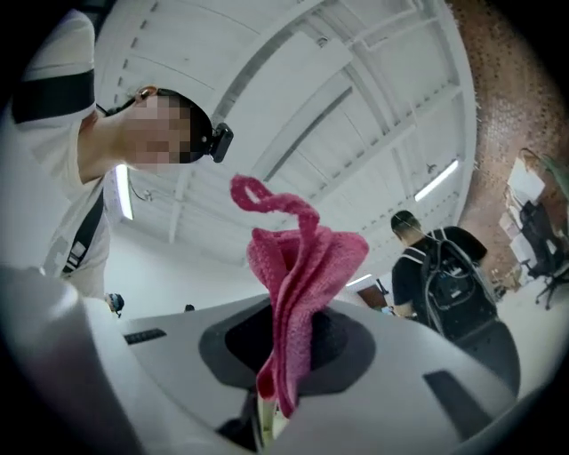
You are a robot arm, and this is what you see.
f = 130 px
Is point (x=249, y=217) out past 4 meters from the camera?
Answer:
No
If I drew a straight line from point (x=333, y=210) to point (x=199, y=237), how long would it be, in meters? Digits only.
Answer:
2.88
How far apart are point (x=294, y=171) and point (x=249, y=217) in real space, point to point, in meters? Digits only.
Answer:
1.16
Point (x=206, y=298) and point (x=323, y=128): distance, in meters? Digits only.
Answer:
3.56
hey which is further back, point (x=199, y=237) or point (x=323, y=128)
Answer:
point (x=199, y=237)
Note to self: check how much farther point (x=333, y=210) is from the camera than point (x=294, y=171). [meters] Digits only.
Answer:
0.64
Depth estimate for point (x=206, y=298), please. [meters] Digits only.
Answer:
2.34
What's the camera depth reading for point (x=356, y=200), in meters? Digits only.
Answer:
2.32
